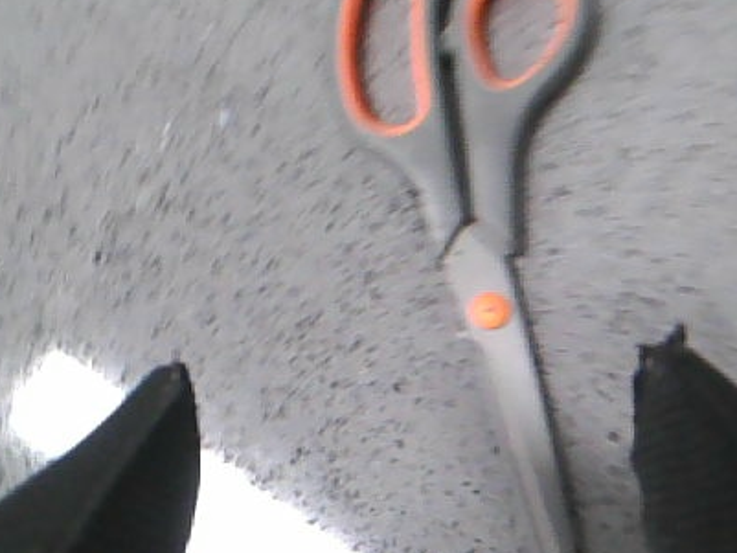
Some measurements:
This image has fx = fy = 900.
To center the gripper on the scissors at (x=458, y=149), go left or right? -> Right
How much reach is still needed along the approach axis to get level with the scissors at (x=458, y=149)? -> Approximately 14.2 cm
